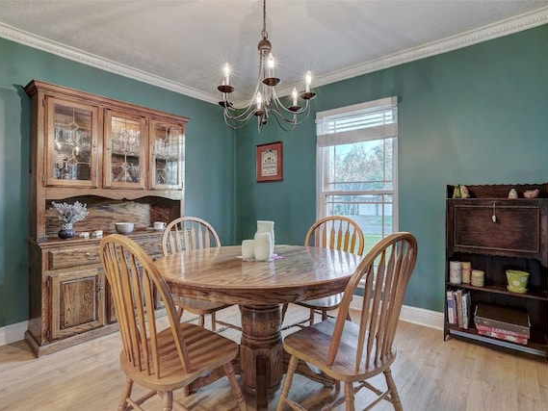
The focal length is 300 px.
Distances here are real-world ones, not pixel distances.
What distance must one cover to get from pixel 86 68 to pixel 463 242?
144 inches

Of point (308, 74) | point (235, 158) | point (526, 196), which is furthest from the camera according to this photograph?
point (235, 158)

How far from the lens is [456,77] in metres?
2.58

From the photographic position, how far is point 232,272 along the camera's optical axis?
58.2 inches

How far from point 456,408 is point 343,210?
1962 millimetres

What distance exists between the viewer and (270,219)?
3.78 meters

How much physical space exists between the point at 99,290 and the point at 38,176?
102 centimetres

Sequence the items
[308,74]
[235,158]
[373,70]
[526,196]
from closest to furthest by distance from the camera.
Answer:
[308,74] < [526,196] < [373,70] < [235,158]

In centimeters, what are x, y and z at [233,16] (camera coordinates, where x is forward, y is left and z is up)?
(224, 30, 141)

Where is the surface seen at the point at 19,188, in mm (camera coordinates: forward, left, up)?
(2478, 2113, 145)

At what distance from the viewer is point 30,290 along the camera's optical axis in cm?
248

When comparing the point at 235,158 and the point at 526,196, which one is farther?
the point at 235,158

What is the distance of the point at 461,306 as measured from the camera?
2.33 m

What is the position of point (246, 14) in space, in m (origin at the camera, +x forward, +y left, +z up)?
(2.21, 0.21, 1.41)

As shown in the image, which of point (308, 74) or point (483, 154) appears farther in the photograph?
point (483, 154)

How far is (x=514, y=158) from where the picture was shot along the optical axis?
233cm

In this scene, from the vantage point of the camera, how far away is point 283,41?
8.50ft

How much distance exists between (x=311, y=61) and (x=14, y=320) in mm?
3469

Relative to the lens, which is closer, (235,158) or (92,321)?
(92,321)

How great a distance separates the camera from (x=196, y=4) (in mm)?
2102

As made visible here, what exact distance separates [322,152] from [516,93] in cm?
173

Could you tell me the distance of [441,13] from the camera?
2.23m

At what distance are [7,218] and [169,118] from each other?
1647 mm
